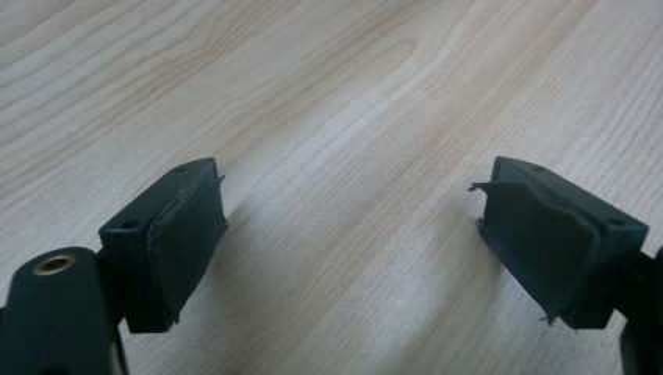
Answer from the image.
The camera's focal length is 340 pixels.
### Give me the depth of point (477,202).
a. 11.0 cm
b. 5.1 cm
a

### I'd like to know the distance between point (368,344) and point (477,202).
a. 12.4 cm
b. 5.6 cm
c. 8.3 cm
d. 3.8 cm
b

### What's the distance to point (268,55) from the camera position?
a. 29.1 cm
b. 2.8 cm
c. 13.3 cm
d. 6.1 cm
c

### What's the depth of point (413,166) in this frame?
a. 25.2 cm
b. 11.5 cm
b

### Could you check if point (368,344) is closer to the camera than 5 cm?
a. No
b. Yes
a

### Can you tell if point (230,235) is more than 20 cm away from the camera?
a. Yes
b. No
b

